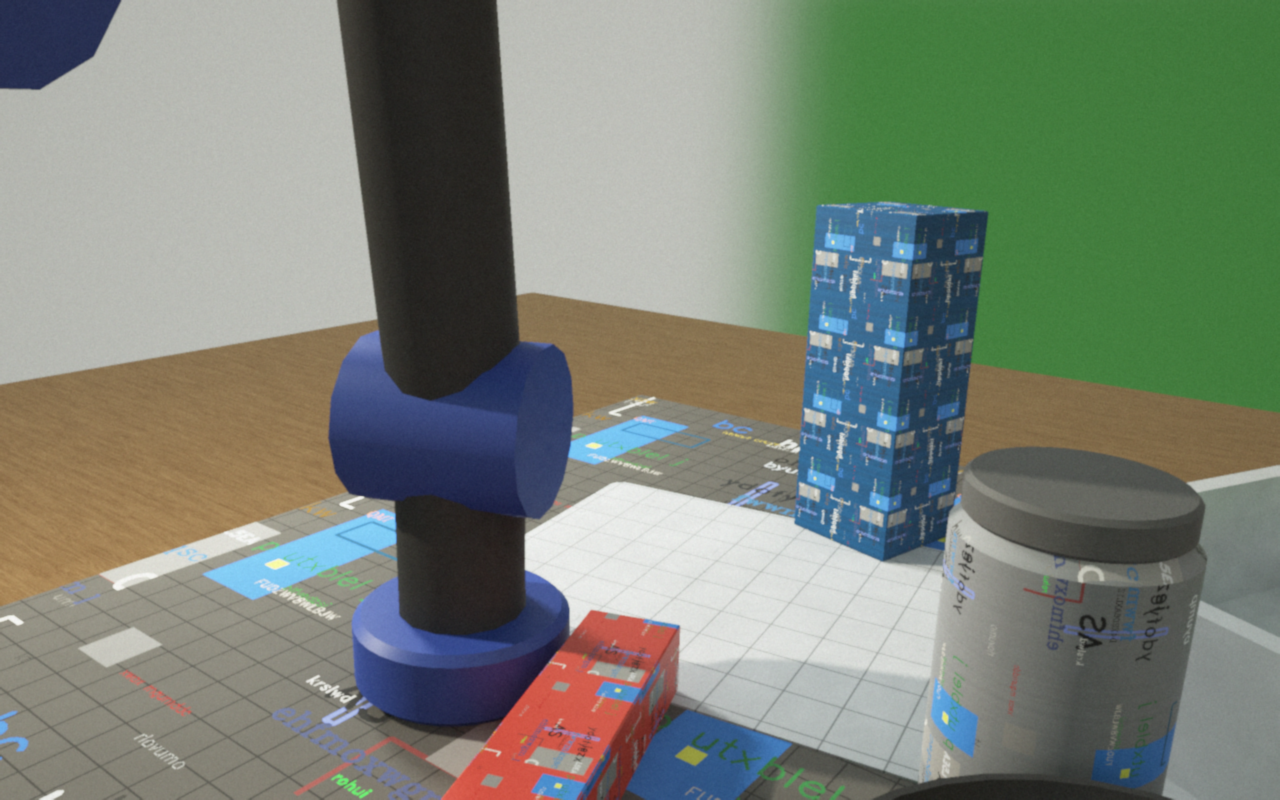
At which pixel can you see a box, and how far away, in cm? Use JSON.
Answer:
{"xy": [887, 372], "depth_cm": 58.9}

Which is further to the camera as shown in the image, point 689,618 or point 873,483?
point 873,483

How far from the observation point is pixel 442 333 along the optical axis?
40.1 centimetres

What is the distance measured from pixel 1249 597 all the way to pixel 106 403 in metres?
4.215

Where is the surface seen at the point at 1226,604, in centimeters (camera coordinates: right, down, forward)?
(33.0, 11.5, 56.5)

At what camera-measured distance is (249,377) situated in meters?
4.429

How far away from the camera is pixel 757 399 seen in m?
4.288

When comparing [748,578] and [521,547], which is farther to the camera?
[748,578]

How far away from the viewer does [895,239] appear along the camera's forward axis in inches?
22.47

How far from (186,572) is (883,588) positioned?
403 mm

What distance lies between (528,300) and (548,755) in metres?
6.177

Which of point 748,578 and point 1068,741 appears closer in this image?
point 1068,741

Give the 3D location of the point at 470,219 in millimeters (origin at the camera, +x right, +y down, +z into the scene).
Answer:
(-66, -70, 388)

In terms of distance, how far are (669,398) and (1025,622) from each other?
3943 mm

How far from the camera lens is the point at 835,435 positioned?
2.060ft

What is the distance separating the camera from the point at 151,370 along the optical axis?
14.777 ft

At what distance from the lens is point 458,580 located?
43.9 centimetres

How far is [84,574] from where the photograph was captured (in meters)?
2.531
